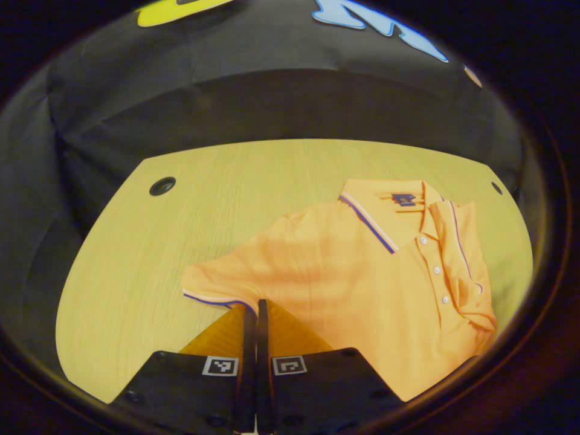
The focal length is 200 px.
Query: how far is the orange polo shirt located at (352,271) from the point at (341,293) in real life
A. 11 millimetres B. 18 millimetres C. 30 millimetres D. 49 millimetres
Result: C
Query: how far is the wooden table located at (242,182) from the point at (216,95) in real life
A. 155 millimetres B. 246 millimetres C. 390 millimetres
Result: B
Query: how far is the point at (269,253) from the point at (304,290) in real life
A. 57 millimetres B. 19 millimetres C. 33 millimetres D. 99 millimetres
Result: A
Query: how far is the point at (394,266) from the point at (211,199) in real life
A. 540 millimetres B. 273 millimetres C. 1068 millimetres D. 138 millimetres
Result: B
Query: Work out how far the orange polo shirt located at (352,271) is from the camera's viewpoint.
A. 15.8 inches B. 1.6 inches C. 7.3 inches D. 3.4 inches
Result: C
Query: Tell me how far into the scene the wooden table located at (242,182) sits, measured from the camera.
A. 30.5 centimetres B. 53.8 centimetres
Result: A
